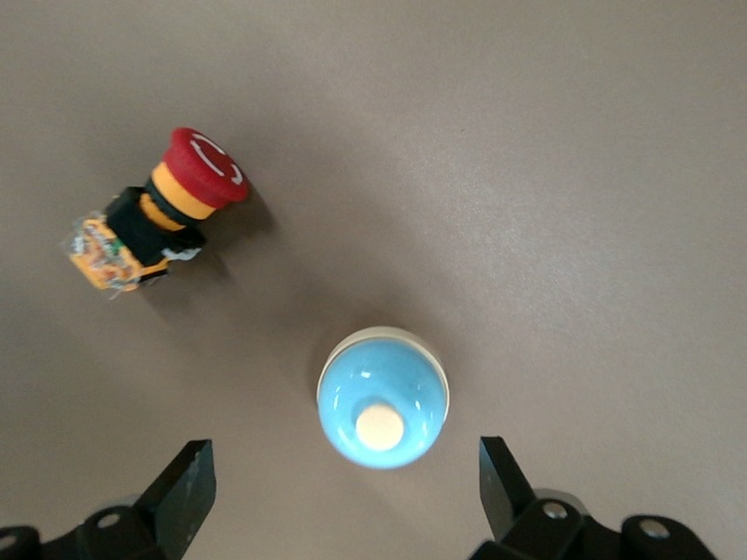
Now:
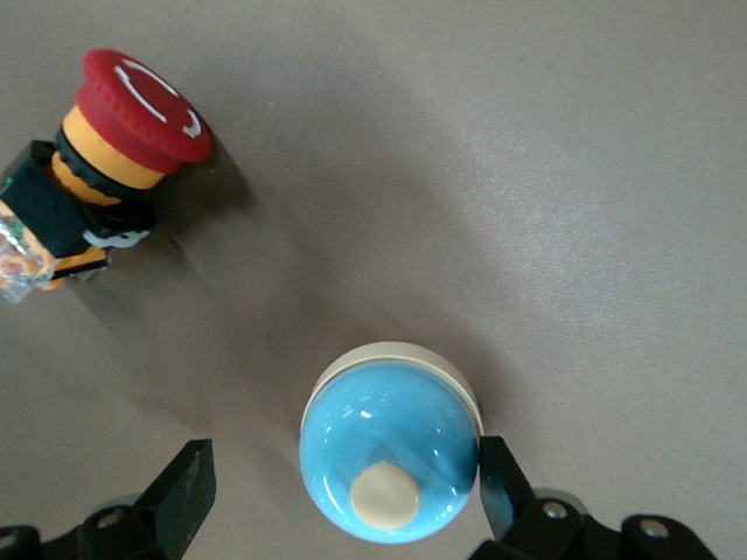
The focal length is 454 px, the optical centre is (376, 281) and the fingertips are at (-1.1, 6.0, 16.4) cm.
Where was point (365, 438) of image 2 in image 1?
[365, 390]
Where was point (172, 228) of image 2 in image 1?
[216, 246]
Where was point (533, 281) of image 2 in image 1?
[475, 282]
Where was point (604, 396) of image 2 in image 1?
[528, 364]
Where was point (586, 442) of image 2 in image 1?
[516, 400]
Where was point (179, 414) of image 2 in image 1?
[219, 382]
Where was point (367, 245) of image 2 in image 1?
[357, 257]
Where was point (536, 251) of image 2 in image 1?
[476, 261]
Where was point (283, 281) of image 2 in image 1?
[297, 283]
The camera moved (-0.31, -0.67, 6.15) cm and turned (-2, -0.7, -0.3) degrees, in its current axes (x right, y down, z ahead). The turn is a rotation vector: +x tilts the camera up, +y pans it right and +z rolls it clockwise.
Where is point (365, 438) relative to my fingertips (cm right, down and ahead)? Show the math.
Match in image 1: (365, 390)
Lens distortion: small
Corrected for the turn = (365, 390) rotated by (2, 0.7, 0.3) degrees = (370, 373)
Shift in y = 373 - 438 = -65 px
Pixels from centre = 373 - 281 = 92 px
Depth = (focal length * move down - pixels from centre * move ahead) / shift = (454 * (-0.67) - 92 * 6.15) / (-65) = (-304.18 - 565.8) / (-65) = -869.98 / (-65) = 13.4 cm
Right of the camera = (x - centre x) * depth / focal length = (365 - 376) * 13.4 / 454 = -0.3 cm
Down from the camera = (y - centre y) * depth / focal length = (438 - 281) * 13.4 / 454 = 4.6 cm
Offset = (right, down, depth) - fingertips = (-0.3, 4.6, 13.4) - (-1.1, 6.0, 16.4) = (0.8, -1.4, -3.0) cm
Between the fingers? maybe
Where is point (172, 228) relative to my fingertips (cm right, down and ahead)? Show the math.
Match in image 1: (216, 246)
Lens distortion: small
Corrected for the turn = (216, 246) rotated by (2, 0.7, 0.3) degrees = (222, 229)
Shift in x = 222 - 172 = 50 px
Pixels from centre = 222 - 376 = -154 px
Depth = (focal length * move right - pixels from centre * move ahead) / shift = (454 * (-0.31) - (-154) * 6.15) / 50 = (-140.74 - (-947.1)) / 50 = 806.36 / 50 = 16.1 cm
Right of the camera = (x - centre x) * depth / focal length = (172 - 376) * 16.1 / 454 = -7.2 cm
Down from the camera = (y - centre y) * depth / focal length = (228 - 281) * 16.1 / 454 = -1.9 cm
Offset = (right, down, depth) - fingertips = (-7.2, -1.9, 16.1) - (-1.1, 6.0, 16.4) = (-6.1, -7.9, -0.3) cm
Between the fingers? no
